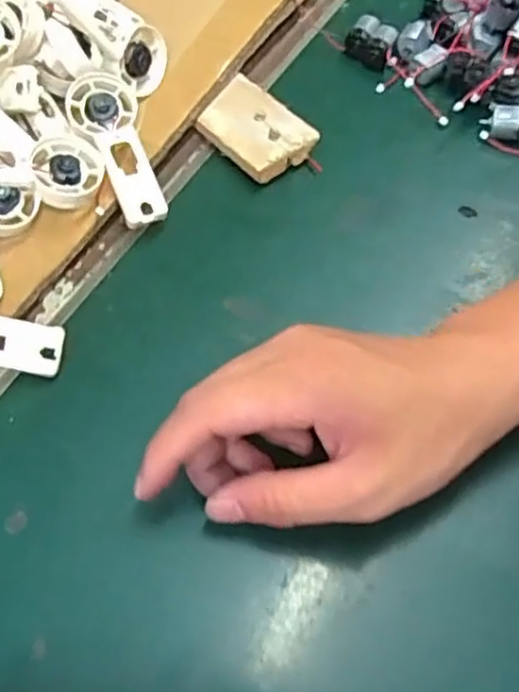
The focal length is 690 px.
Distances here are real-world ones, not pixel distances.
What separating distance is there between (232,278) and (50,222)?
0.11 meters

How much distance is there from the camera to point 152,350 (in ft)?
1.15

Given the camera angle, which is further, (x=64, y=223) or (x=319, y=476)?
(x=64, y=223)

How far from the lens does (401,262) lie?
0.39 metres

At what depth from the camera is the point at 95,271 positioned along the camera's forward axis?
38.1cm

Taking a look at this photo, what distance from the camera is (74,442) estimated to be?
1.062ft

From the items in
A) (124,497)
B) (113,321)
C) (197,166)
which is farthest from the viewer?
(197,166)

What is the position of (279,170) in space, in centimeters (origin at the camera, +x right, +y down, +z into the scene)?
(1.1, -10.4, 41.5)

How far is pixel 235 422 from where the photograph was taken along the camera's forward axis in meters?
0.27

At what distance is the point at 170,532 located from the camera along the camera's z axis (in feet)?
0.99

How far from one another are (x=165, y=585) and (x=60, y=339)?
0.426 feet

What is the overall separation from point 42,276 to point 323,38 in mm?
255

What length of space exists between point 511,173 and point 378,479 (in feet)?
0.79

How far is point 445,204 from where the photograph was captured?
1.352ft

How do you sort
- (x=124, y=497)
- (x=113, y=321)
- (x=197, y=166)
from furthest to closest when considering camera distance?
1. (x=197, y=166)
2. (x=113, y=321)
3. (x=124, y=497)

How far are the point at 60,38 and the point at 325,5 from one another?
217mm

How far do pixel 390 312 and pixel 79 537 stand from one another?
0.19 metres

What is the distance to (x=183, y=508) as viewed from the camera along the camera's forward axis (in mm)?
310

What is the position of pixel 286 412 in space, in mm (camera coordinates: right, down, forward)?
(10, 25, 265)

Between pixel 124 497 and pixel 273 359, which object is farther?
pixel 124 497

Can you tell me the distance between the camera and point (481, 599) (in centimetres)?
29.6

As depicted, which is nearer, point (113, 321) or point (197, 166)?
point (113, 321)

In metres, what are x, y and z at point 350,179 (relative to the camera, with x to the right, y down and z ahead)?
(0.054, -0.100, 0.423)
